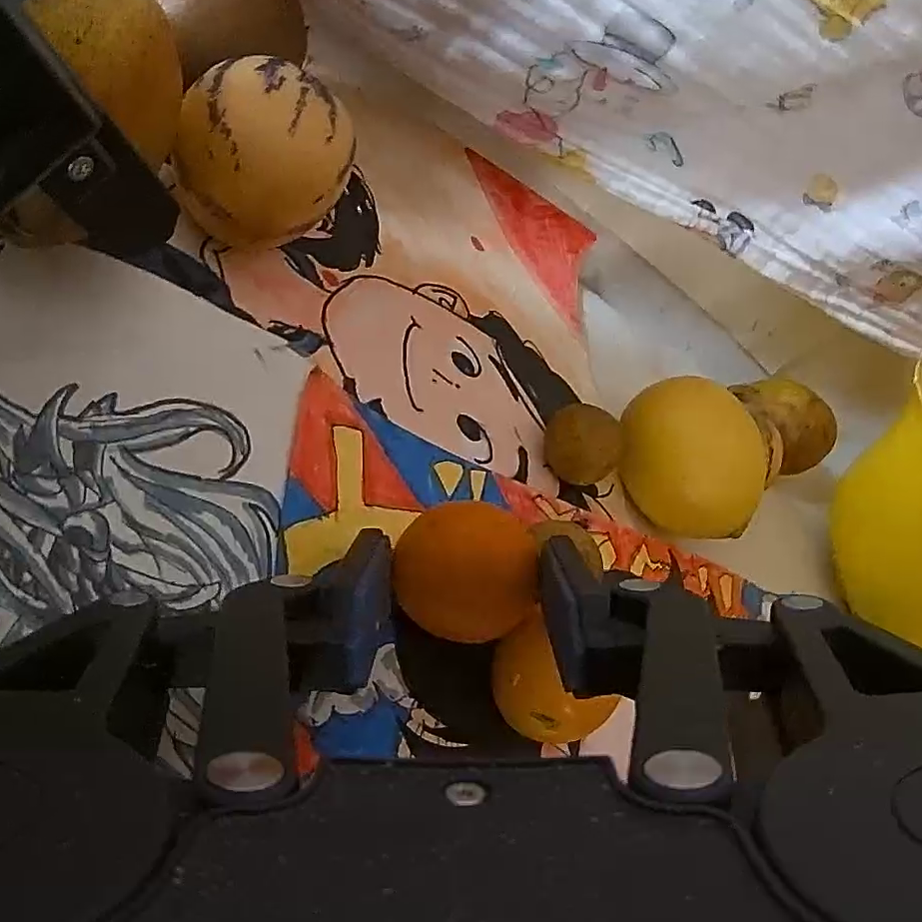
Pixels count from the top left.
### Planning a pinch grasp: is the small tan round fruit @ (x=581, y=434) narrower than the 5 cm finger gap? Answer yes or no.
Yes

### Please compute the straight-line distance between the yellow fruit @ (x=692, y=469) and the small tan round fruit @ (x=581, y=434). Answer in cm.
4.4

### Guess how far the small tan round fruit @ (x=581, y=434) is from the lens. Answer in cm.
24.5

